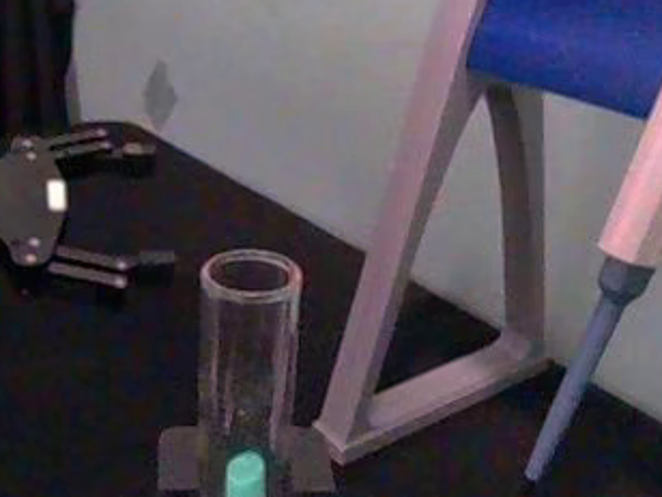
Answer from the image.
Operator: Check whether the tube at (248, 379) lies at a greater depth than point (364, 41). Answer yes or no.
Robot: No
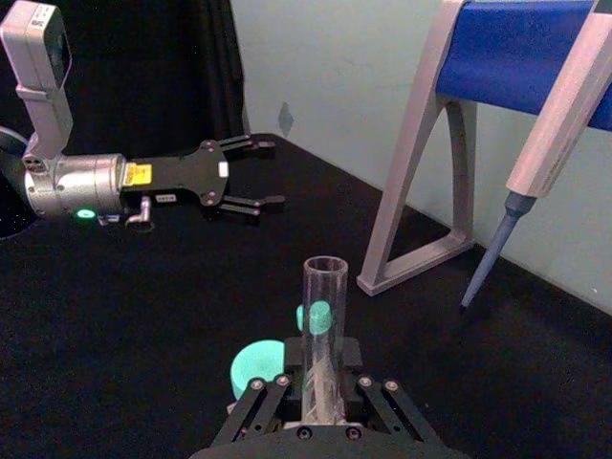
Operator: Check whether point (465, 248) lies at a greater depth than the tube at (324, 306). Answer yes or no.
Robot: Yes
